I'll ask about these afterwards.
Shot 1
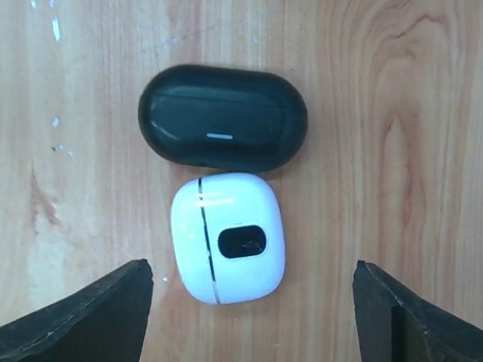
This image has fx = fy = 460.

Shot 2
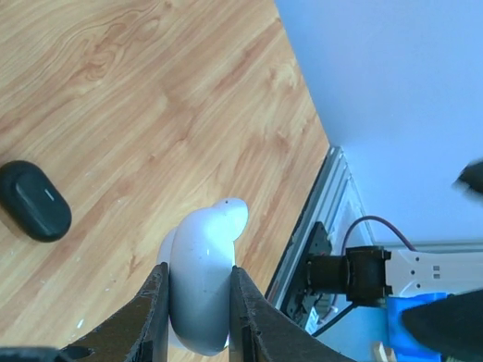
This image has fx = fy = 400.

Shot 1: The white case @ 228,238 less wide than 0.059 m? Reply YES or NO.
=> YES
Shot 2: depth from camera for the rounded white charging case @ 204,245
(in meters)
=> Close to 0.135 m.
